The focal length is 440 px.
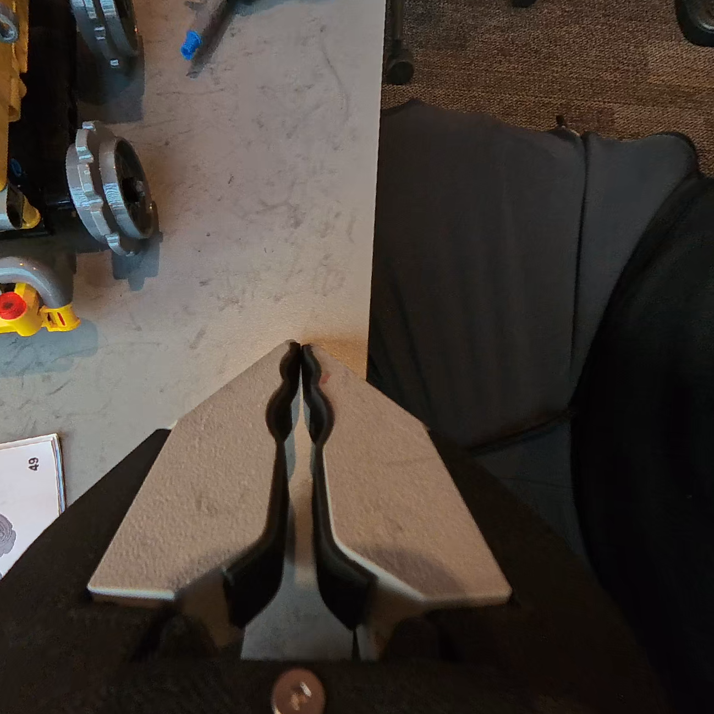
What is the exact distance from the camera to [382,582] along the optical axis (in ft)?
0.21

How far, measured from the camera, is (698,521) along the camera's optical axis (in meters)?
0.19

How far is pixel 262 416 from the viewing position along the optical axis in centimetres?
9.6

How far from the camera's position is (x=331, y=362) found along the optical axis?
0.12 metres

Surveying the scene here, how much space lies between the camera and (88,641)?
0.170 ft

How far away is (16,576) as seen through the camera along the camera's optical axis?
0.06m

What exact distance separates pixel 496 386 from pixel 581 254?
9.4 centimetres

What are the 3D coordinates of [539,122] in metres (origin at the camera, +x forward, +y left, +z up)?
(1.102, -0.393, 0.516)

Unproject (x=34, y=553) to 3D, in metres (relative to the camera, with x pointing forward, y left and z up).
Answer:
(0.061, 0.051, -0.031)

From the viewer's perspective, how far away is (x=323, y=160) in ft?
0.59

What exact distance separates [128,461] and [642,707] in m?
0.09

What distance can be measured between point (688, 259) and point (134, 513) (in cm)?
26.8

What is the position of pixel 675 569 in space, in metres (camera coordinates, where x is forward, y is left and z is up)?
(0.194, -0.128, -0.089)

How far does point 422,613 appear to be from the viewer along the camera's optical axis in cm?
6.2

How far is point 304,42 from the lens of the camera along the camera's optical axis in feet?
0.65

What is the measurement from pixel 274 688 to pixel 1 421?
0.14m
